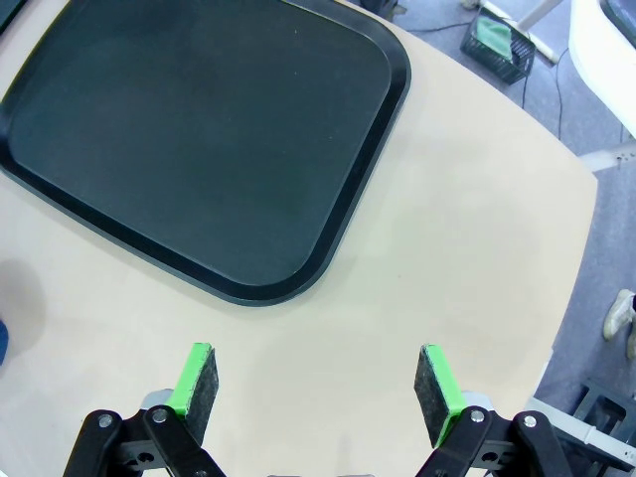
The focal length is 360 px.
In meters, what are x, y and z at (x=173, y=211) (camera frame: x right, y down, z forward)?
(-0.111, -0.027, 0.257)

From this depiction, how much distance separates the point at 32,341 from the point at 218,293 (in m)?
0.188

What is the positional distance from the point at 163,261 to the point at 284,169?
0.378 ft

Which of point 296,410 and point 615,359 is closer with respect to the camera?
point 296,410

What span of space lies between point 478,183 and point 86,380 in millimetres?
381

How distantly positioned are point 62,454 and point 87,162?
27.2cm

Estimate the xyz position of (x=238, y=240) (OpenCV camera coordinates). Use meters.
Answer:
(-0.060, -0.004, 0.263)

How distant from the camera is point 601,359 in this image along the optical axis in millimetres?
1249

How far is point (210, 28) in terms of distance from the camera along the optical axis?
26.4 cm

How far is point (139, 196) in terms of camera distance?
25.3cm

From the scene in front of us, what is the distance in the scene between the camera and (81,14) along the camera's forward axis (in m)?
0.246

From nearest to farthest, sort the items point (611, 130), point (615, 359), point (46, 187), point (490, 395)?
point (46, 187) → point (490, 395) → point (615, 359) → point (611, 130)

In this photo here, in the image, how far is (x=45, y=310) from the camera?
240mm

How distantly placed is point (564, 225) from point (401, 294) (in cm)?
19.8

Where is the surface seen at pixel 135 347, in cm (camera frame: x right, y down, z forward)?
(-14.6, 8.0, 25.2)

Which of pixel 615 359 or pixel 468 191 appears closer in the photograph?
pixel 468 191

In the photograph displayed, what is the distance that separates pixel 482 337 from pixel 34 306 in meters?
0.399

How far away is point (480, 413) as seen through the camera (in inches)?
3.14

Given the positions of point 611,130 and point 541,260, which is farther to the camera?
point 611,130

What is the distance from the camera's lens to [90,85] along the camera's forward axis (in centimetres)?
24.8

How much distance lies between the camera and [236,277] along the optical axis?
0.262 meters

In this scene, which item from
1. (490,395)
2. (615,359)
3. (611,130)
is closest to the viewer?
(490,395)

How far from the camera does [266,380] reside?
0.266 m
